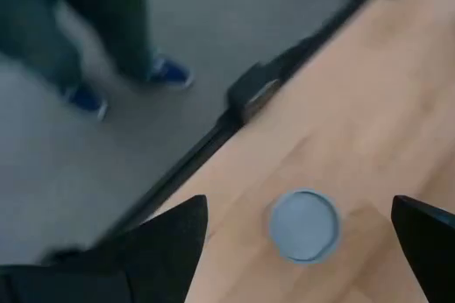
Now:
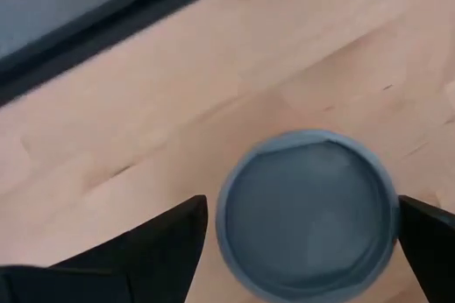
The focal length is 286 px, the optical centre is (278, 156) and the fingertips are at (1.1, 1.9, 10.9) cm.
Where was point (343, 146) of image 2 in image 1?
[309, 193]
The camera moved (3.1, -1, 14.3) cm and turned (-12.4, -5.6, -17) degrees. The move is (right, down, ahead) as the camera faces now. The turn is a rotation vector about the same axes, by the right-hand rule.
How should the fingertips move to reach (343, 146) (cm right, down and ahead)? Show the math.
In image 1: (309, 193)
Lens distortion: small
Without the rotation = (309, 193) rotated by (12.4, 5.6, 17) degrees = (334, 143)
Shift in x = 334 − 343 = -9 px, too small to triangulate
Depth by eye ≈ 11.4 cm
Right of the camera = (x − centre x) × depth / focal length = (343 − 278) × 11.4 / 286 = 2.6 cm
Down from the camera = (y − centre y) × depth / focal length = (146 − 156) × 11.4 / 286 = -0.4 cm
Offset = (right, down, depth) − fingertips = (2.6, -0.4, 11.4) − (1.1, 1.9, 10.9) = (1.5, -2.3, 0.5) cm
Would closing now pinch that exact spot? no
